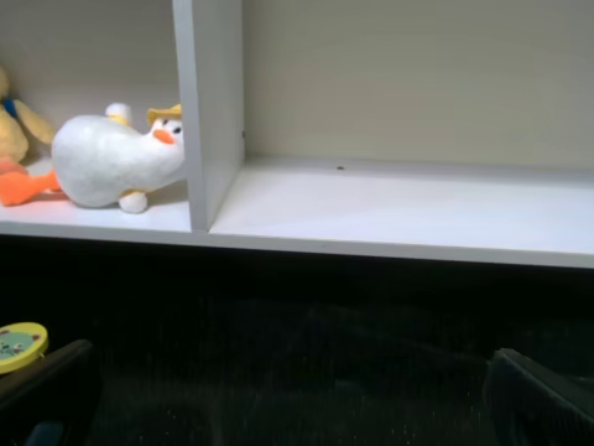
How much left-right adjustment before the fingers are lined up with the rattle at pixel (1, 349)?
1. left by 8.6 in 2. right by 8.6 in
1

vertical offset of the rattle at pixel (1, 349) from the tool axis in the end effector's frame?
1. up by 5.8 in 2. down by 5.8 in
2

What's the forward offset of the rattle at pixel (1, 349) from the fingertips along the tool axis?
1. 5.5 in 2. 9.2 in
1

